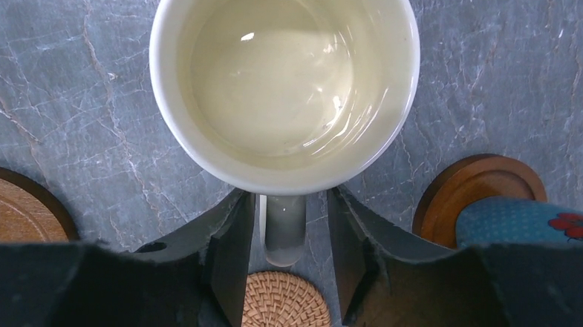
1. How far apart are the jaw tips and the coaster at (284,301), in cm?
12.0 centimeters
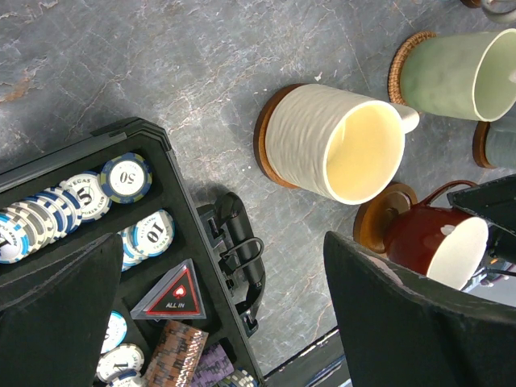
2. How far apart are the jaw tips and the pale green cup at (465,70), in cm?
32.4 centimeters
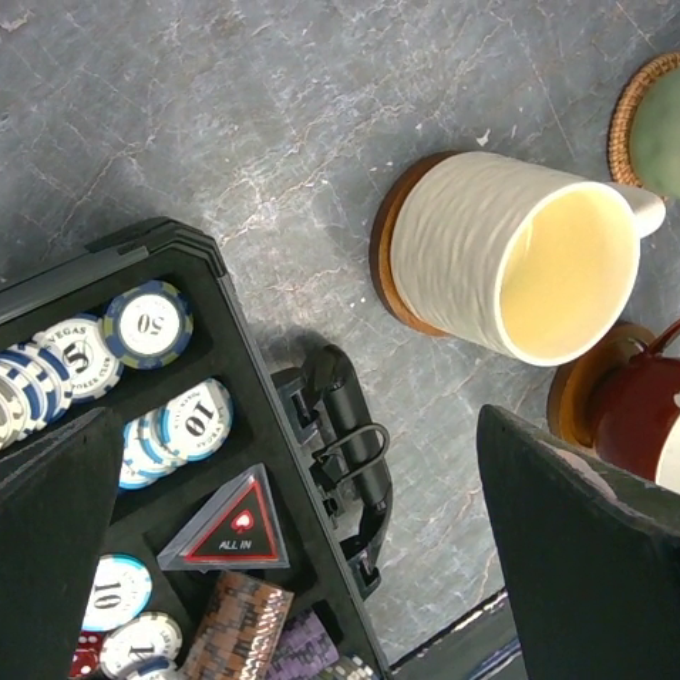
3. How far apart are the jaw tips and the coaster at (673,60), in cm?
40.0 centimeters
